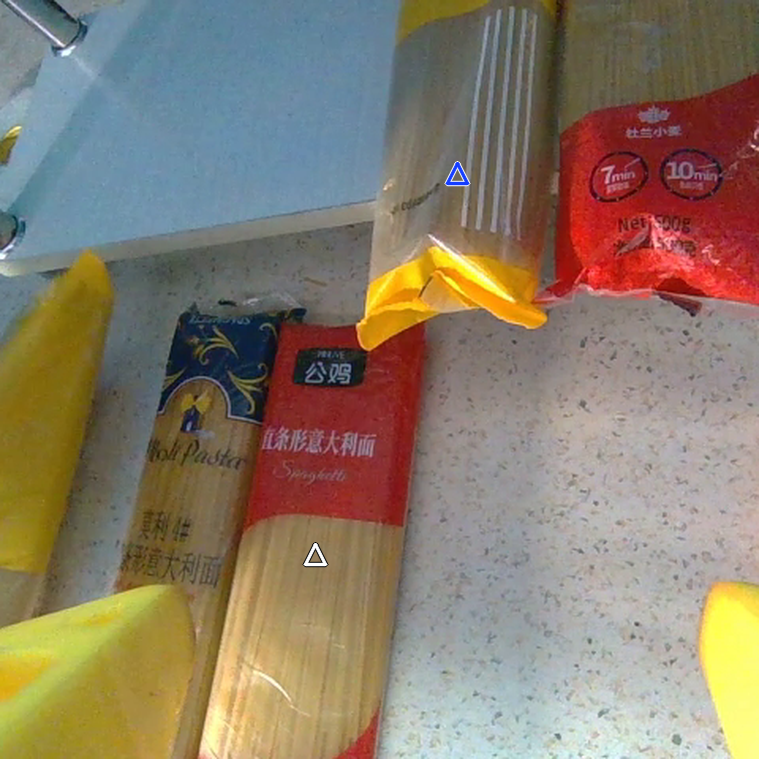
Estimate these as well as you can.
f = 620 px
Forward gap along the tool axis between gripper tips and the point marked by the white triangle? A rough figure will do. about 154mm
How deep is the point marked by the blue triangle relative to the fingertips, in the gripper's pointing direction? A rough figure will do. about 183mm
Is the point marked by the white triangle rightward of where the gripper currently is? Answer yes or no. no
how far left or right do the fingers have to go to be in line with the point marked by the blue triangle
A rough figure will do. right 6mm
